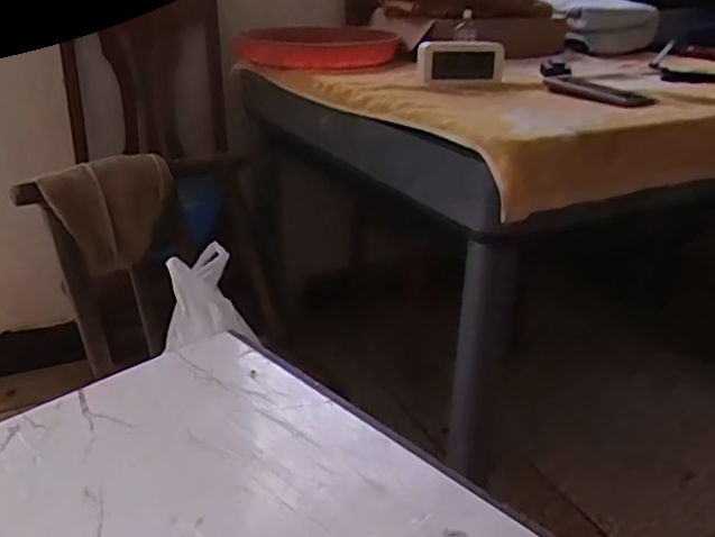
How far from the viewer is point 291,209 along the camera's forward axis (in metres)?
1.69

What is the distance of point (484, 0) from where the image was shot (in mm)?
1366

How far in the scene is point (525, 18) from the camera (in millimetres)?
1415

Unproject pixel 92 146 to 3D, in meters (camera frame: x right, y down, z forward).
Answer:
(-0.633, -0.291, 1.563)

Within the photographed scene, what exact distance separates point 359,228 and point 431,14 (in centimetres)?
55.5

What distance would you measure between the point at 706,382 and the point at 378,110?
2.968ft

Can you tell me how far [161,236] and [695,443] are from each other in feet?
3.79

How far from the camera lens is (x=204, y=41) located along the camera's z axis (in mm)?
1587

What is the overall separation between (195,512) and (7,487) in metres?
0.14

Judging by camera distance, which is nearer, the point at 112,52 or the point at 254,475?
the point at 254,475

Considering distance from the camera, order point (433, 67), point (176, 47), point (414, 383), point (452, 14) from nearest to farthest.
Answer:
point (433, 67)
point (452, 14)
point (176, 47)
point (414, 383)

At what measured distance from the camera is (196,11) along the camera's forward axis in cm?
155.9

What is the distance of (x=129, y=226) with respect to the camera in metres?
1.08

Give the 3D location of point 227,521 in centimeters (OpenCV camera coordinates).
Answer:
(-9.1, 17.7, 45.9)

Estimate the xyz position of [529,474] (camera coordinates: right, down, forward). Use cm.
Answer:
(34.5, 41.4, 131.8)

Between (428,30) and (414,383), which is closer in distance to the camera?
(428,30)

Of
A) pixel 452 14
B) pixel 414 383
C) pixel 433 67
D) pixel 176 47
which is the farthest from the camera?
pixel 414 383

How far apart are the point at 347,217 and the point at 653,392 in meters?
0.82

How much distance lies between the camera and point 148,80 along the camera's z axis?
5.085 feet

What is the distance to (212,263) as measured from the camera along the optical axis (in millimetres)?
1031

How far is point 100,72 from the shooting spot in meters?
1.51

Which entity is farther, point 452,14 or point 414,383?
point 414,383

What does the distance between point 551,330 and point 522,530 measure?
1038 mm
